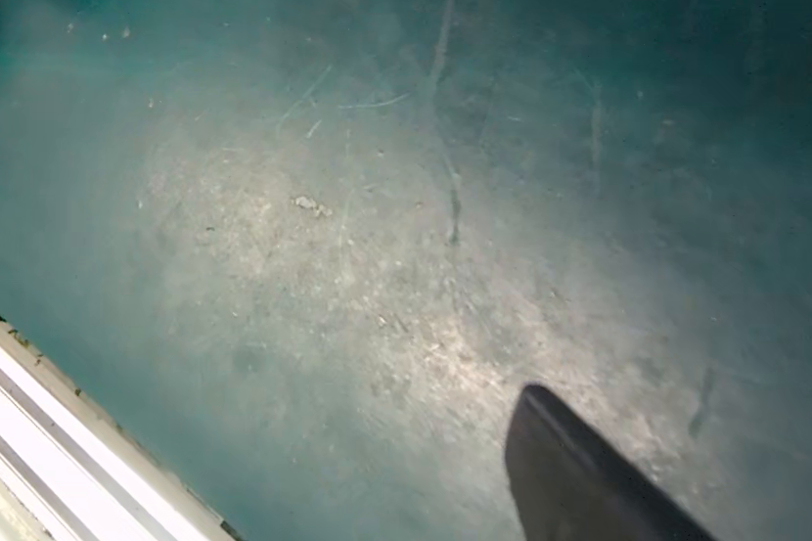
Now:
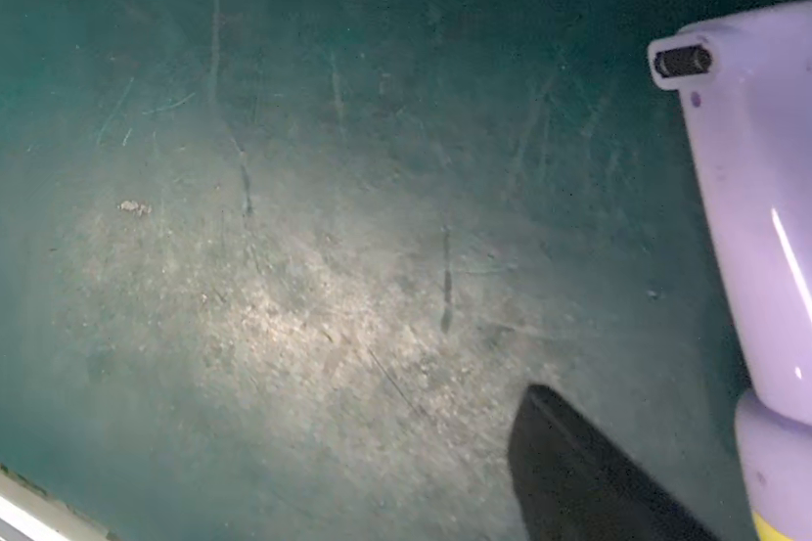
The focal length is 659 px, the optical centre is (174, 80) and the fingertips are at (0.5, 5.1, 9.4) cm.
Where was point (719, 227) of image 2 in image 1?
out of view
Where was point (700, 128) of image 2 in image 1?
out of view
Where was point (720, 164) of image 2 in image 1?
out of view
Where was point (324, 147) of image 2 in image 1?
[566, 190]
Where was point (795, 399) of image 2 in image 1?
out of view
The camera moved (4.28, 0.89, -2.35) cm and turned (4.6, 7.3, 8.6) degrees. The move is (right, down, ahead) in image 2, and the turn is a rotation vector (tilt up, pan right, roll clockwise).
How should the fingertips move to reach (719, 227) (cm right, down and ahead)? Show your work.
In image 1: out of view, so can't triangulate
Estimated depth ≈ 15.9 cm
Right of the camera ≈ 13.2 cm
Down from the camera ≈ 3.3 cm
Offset = (right, down, depth) - fingertips = (13.2, 3.3, 15.9) - (0.5, 5.1, 9.4) = (12.7, -1.8, 6.5) cm
Between the fingers? no
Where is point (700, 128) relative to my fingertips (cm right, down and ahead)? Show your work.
In image 1: out of view, so can't triangulate
Estimated depth ≈ 16.0 cm
Right of the camera = (x - centre x) * depth / focal length = (700 - 174) * 16.0 / 659 = 12.8 cm
Down from the camera = (y - centre y) * depth / focal length = (128 - 80) * 16.0 / 659 = 1.2 cm
Offset = (right, down, depth) - fingertips = (12.8, 1.2, 16.0) - (0.5, 5.1, 9.4) = (12.3, -3.9, 6.6) cm
Between the fingers? no
